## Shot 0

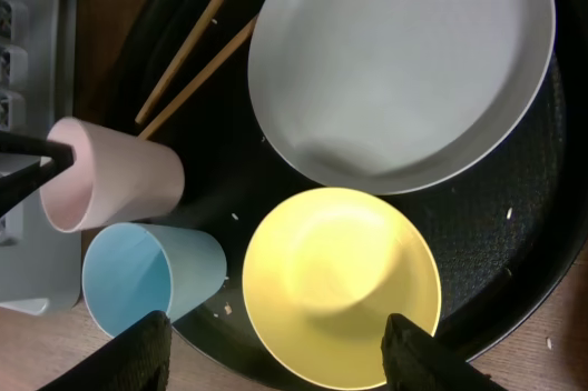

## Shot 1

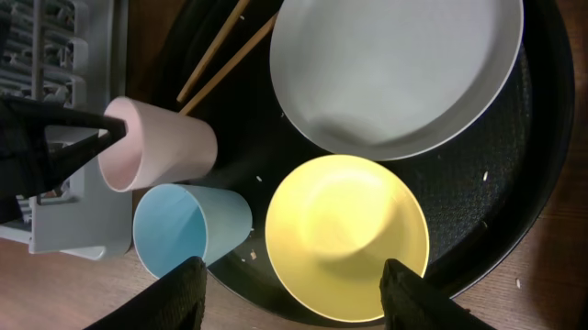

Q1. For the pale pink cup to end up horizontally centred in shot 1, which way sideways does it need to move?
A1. right

